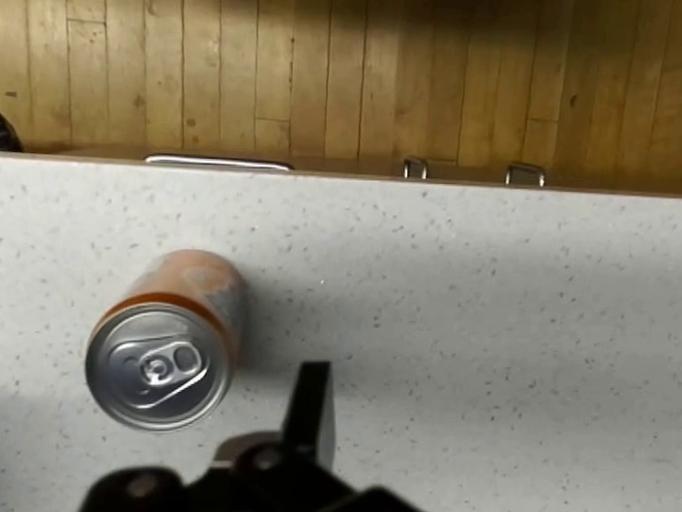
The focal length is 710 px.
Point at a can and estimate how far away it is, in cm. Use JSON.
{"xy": [166, 335], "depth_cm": 27.1}
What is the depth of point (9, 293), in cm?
35.9
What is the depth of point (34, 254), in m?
0.36
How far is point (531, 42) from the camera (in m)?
1.18
